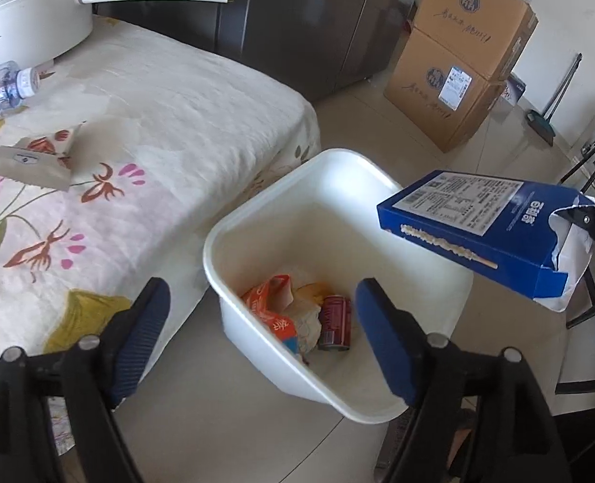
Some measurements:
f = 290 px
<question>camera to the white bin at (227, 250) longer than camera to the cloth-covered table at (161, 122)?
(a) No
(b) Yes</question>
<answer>b</answer>
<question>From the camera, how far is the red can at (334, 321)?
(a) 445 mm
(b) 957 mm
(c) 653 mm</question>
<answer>a</answer>
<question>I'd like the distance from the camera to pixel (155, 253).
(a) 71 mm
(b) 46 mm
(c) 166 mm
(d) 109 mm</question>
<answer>c</answer>
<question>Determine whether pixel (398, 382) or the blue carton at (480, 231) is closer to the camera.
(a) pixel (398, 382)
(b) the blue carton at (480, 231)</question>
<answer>a</answer>
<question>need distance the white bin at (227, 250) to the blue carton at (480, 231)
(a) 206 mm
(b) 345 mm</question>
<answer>a</answer>
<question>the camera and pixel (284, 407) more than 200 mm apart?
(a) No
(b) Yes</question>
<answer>b</answer>
